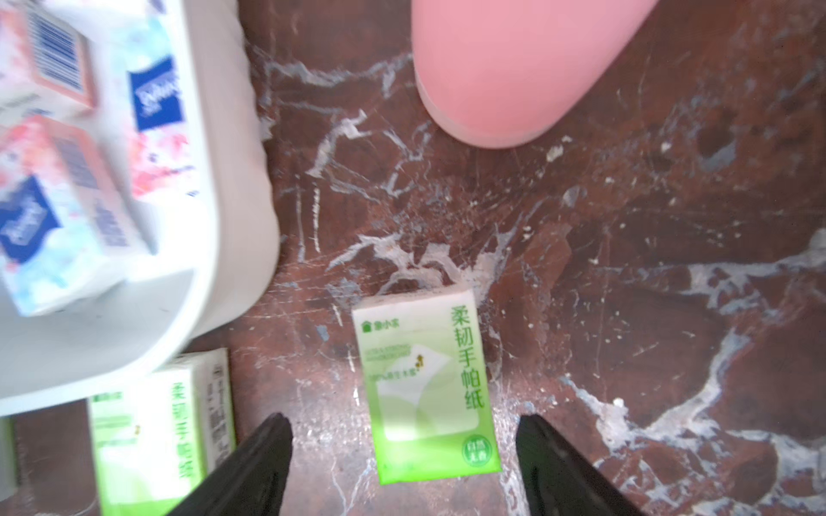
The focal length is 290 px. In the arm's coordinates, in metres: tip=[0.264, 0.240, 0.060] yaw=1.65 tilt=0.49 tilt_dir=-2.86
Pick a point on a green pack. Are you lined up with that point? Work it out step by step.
Green pack: pixel (420, 337)
Going straight down, the gripper lands at: (412, 390)
Gap right in the image ≈ 0.004 m
Gap up in the image ≈ 0.021 m
Image right, in the arm's axes = (cos(yaw), sin(yaw)) = (cos(1.65), sin(1.65)) = (-0.079, 0.997)
Image up, in the arm's axes = (-sin(yaw), cos(yaw)) = (-0.997, -0.079)
Move = gap right × image right + gap up × image up = 0.004 × (-0.079, 0.997) + 0.021 × (-0.997, -0.079) = (-0.021, 0.002) m
Goal = tip + move = (0.264, 0.240) + (-0.021, 0.002) = (0.243, 0.242) m
Distance to move = √((-0.021)² + 0.002²) = 0.021 m
Lined up (within 0.02 m)? 0.021 ≥ 0.02, so no
